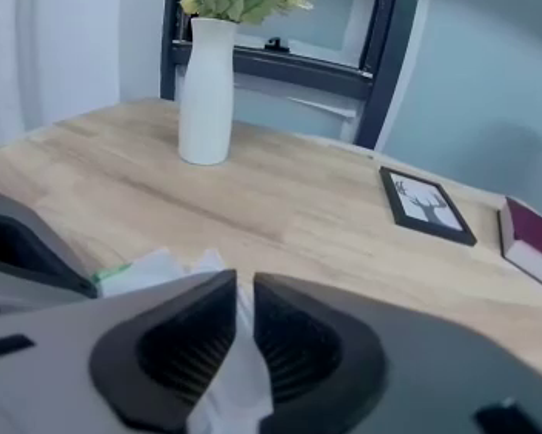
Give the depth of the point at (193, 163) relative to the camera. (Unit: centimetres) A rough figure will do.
Depth: 38 cm.
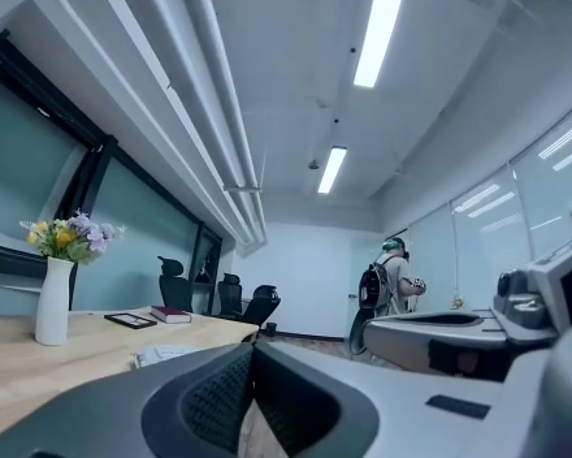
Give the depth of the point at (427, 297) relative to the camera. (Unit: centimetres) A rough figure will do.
Depth: 303 cm.
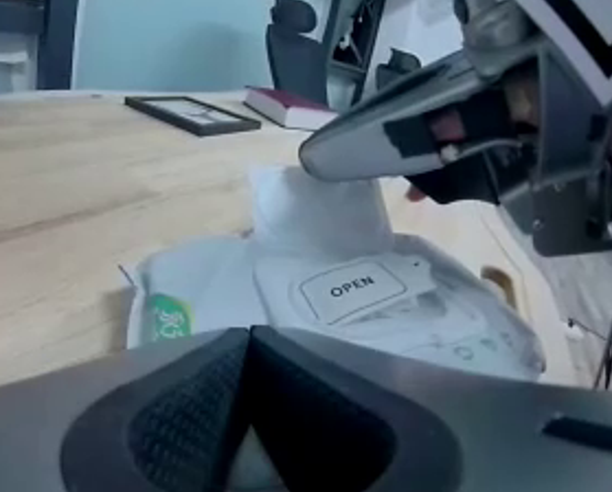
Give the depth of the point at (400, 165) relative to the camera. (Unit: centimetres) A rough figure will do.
Depth: 15 cm.
